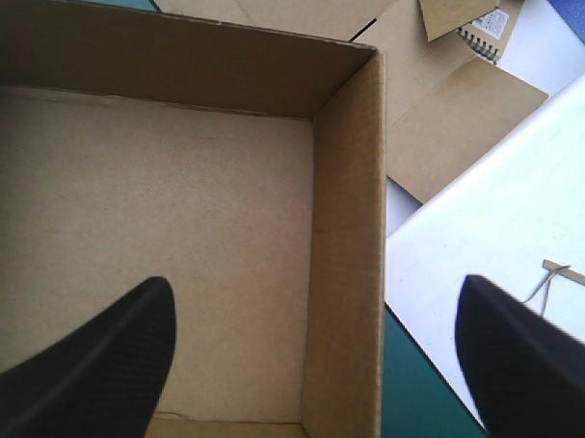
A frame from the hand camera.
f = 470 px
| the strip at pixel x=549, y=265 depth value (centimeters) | 35 |
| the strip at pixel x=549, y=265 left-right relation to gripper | right |
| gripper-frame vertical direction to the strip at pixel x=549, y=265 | down |
